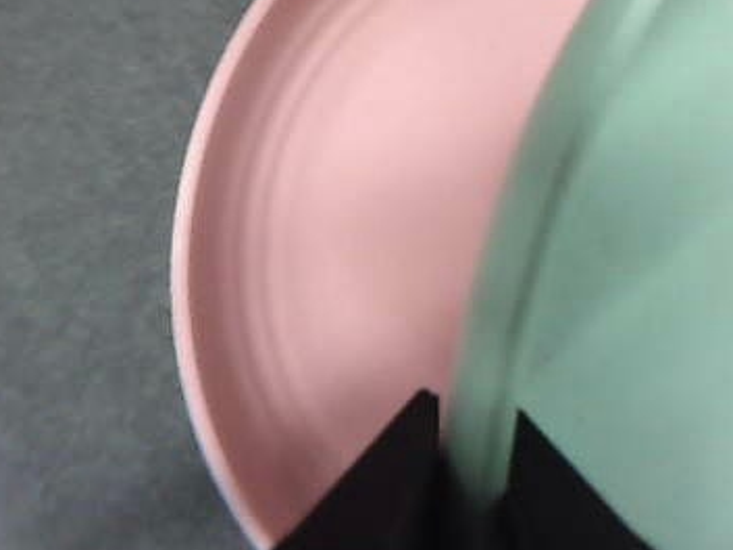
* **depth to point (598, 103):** 8.6 cm
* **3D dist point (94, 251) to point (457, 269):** 8.3 cm
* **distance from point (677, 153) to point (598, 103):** 3.6 cm
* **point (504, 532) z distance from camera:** 9.7 cm
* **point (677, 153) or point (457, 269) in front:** point (677, 153)
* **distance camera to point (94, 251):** 21.7 cm
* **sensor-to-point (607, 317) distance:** 11.7 cm
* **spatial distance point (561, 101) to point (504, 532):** 4.4 cm
